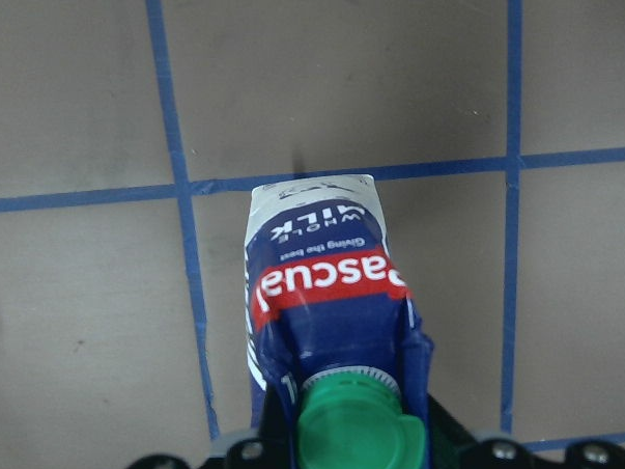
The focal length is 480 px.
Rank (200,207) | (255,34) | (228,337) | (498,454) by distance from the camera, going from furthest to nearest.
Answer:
1. (228,337)
2. (200,207)
3. (255,34)
4. (498,454)

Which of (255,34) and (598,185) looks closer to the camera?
(255,34)

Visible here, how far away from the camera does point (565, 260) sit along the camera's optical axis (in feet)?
1.202

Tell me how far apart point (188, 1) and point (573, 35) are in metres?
0.259

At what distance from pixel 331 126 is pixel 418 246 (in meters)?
0.110

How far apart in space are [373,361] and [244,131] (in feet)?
0.776

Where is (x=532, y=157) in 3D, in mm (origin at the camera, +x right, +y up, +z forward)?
(158, 55, 346)

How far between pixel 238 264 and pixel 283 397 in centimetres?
22.4

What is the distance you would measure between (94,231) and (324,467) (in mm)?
282

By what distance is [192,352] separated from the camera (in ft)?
1.225

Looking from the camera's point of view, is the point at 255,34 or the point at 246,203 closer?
the point at 255,34

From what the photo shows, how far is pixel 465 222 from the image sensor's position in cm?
35.6

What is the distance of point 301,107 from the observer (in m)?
0.332

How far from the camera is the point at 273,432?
123 millimetres

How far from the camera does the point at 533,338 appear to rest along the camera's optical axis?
0.381 meters

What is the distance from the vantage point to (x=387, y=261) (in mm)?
143

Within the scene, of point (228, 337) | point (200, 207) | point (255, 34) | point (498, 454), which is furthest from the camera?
point (228, 337)

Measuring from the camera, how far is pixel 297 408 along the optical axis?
0.440 feet

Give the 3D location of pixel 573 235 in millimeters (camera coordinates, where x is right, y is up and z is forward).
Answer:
(196, 0, 362)

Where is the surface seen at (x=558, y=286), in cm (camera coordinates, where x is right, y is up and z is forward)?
(18.9, -4.0, 37.1)

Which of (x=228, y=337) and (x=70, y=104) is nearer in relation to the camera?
(x=70, y=104)

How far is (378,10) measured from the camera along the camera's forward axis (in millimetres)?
318

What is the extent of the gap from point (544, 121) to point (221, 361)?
29.7 centimetres
